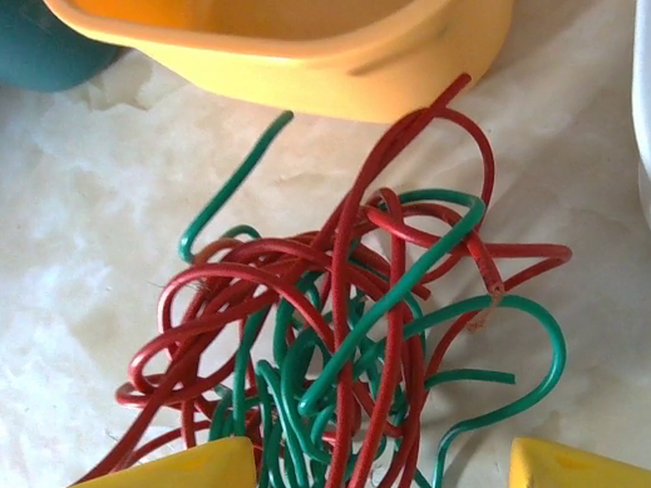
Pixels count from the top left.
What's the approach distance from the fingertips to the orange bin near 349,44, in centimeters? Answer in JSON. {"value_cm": 5.8}
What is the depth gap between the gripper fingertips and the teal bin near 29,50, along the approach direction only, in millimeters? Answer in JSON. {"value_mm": 161}
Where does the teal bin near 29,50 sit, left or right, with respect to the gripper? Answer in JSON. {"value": "left"}
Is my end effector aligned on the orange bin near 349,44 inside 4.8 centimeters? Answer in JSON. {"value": false}
